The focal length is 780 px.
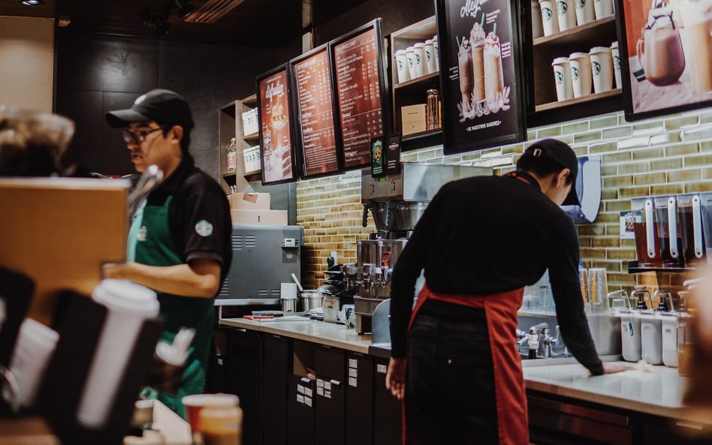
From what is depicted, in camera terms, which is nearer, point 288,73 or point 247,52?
point 288,73

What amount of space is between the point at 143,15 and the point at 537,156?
4475 mm

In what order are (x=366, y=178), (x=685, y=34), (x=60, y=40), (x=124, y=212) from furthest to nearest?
(x=60, y=40) → (x=366, y=178) → (x=685, y=34) → (x=124, y=212)

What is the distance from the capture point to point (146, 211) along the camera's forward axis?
243 centimetres

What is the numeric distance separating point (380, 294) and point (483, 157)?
1.07 meters

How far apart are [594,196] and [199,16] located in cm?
360

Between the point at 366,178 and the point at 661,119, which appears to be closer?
the point at 661,119

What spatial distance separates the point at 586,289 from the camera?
3.59 m

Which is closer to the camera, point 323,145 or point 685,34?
point 685,34

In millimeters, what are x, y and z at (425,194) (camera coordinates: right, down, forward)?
(402, -161, 4508)

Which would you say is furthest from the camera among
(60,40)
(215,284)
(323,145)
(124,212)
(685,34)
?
(60,40)

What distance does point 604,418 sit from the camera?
2.75m

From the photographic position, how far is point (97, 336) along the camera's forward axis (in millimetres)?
1177

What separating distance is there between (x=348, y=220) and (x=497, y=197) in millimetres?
3563

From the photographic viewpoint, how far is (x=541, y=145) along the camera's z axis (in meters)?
2.96

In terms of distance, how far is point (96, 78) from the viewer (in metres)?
7.20

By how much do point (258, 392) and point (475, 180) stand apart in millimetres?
3204

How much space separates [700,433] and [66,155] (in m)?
1.30

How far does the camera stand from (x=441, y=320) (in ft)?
9.05

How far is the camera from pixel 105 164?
7168 millimetres

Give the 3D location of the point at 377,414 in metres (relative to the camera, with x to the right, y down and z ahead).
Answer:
(0.11, 1.01, 4.09)

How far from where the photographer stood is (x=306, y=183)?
22.7ft

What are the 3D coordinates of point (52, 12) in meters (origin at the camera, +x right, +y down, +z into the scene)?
(-2.59, -1.80, 6.66)
